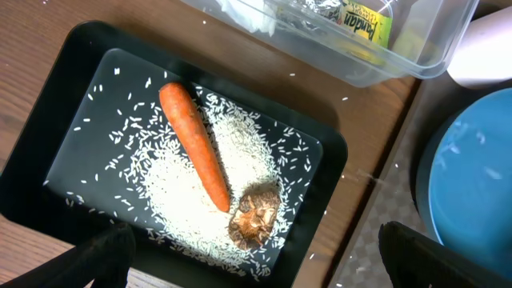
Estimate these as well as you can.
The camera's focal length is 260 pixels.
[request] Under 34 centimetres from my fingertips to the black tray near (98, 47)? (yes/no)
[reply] Yes
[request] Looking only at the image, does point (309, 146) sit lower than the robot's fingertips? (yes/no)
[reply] No
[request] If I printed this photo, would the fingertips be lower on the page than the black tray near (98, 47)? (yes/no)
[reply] Yes
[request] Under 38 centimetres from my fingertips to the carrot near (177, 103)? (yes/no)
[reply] Yes
